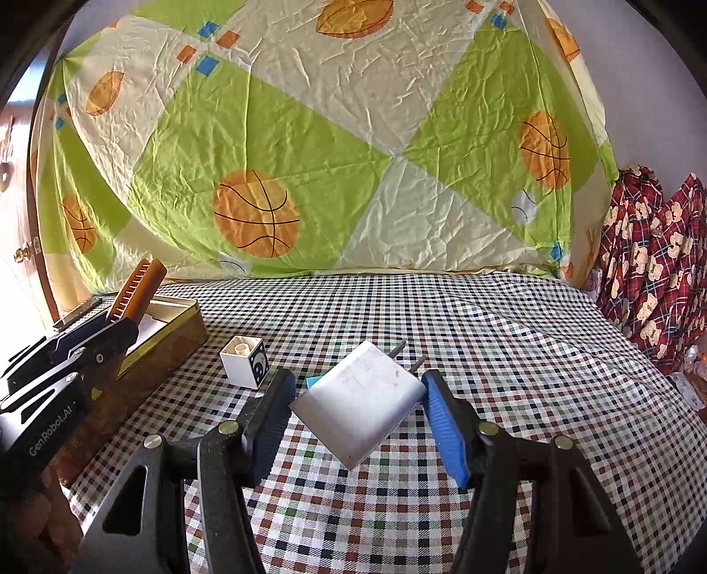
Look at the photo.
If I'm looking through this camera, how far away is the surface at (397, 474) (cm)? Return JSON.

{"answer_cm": 15.6}

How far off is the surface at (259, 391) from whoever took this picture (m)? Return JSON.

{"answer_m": 0.235}

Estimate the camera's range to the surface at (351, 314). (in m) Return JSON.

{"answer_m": 0.368}

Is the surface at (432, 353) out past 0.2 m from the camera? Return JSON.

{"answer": true}

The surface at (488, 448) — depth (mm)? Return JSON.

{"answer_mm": 65}

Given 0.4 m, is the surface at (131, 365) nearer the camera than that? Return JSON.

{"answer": true}

